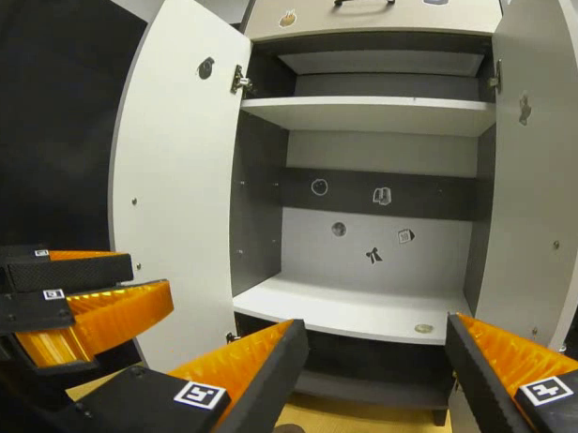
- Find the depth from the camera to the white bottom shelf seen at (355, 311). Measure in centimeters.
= 59.6
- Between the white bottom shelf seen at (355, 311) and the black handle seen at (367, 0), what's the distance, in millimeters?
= 737
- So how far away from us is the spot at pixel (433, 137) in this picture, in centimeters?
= 65.0
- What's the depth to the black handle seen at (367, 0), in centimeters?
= 43.6
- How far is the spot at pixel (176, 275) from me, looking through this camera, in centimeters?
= 46.6
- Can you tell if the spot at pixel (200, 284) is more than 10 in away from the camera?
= yes
